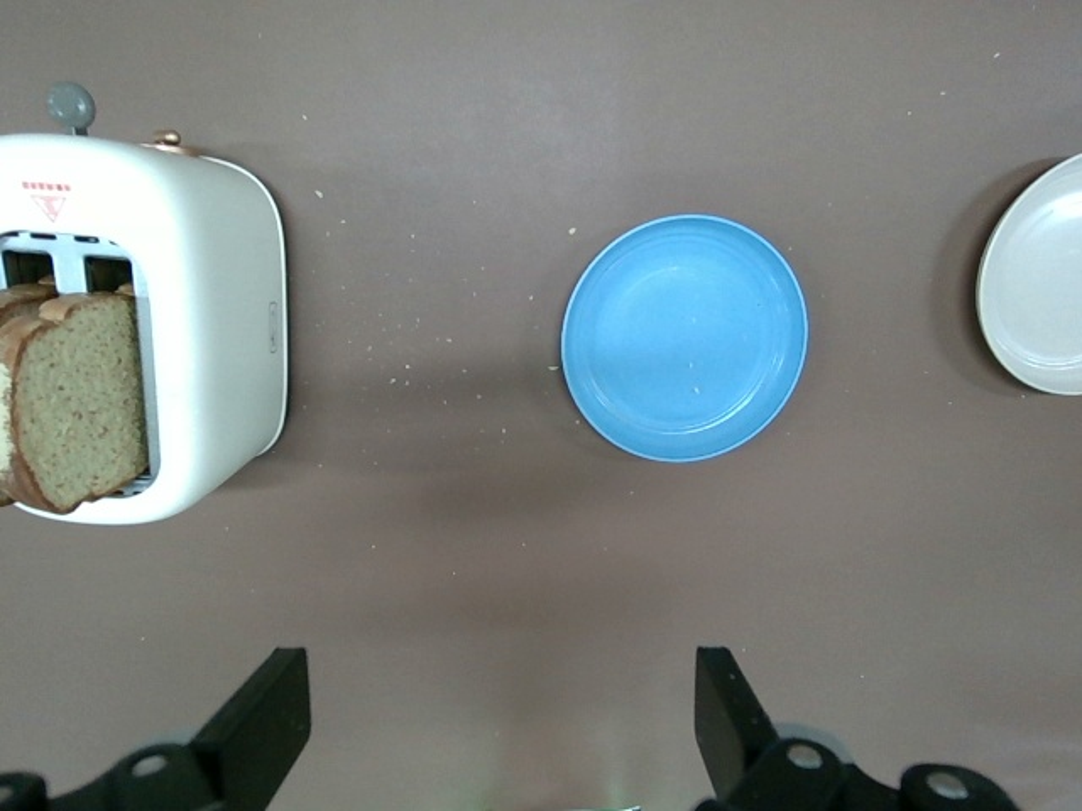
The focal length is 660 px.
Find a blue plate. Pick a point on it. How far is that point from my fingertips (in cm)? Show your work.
Where the fingertips would meet: at (505, 660), depth ≈ 16.4 cm
Blue plate: at (683, 338), depth ≈ 53.8 cm
Ahead = object depth − fingertip depth = 53.8 − 16.4 = 37.4 cm
Right of the fingertips ≈ 12.3 cm
Down from the fingertips ≈ -12.3 cm
Straight-line distance = √(ahead² + right² + down²) = √(37.4² + 12.3² + (-12.3)²) = 41.2 cm
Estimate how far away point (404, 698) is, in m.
0.623
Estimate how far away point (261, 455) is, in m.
0.551
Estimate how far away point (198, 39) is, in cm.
46.6
